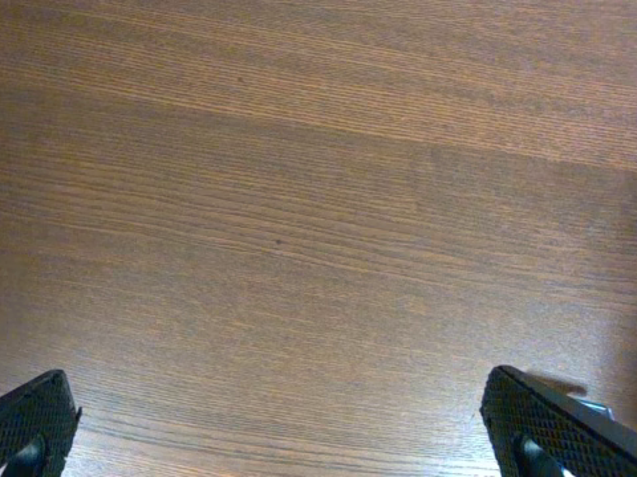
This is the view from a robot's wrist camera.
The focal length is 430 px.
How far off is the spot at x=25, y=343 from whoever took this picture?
The spot at x=25, y=343 sits about 32.7 centimetres away.
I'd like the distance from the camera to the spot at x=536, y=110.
Close to 33.2 centimetres.
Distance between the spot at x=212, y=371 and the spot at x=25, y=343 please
Looks like 15.4 centimetres.
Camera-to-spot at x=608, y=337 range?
33.8 centimetres or so.
